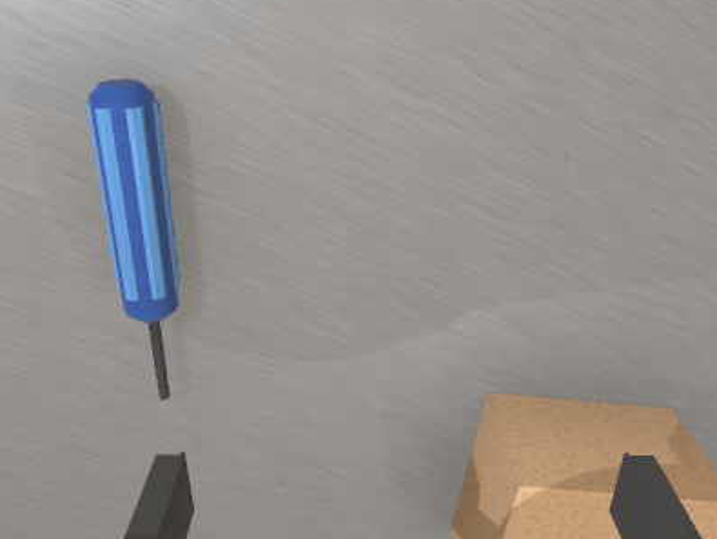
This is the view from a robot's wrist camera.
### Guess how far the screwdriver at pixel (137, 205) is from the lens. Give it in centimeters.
Approximately 17.6 centimeters.

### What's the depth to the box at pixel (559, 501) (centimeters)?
Estimated at 19.4 centimeters.

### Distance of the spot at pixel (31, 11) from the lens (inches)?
The spot at pixel (31, 11) sits about 6.6 inches away.

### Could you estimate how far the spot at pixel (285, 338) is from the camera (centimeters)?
Approximately 21.8 centimeters.

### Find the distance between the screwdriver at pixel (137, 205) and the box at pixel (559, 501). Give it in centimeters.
My estimate is 15.4 centimeters.

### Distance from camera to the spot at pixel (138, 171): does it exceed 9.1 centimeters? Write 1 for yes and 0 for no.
1

